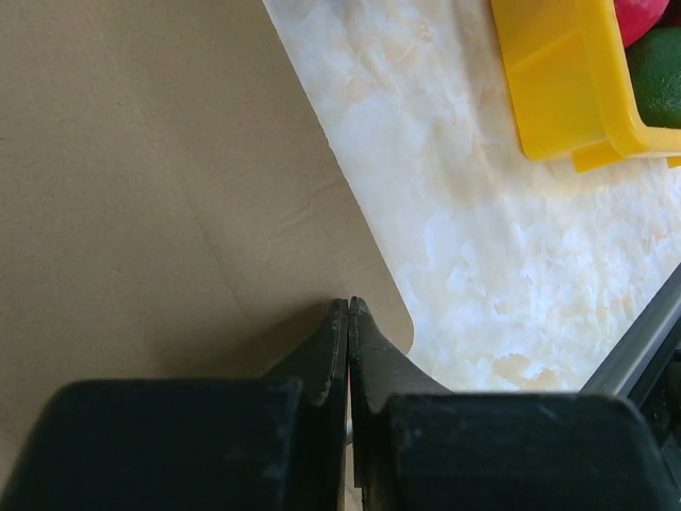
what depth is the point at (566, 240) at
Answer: 9.9 inches.
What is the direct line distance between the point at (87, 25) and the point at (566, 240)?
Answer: 10.1 inches.
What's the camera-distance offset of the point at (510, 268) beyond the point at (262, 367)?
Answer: 3.1 inches.
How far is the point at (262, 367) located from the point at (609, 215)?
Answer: 10.5 inches.
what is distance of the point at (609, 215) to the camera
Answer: 11.3 inches.
